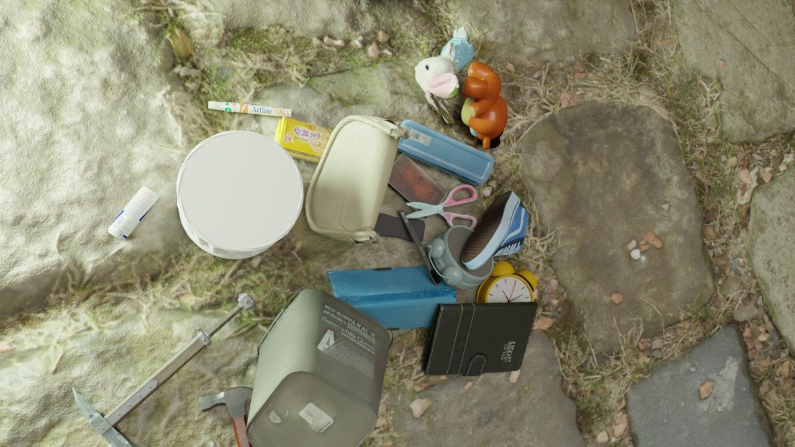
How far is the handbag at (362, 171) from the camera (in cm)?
98.9
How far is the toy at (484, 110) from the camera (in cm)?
113.0
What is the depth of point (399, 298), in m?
1.029
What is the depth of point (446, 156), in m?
1.108
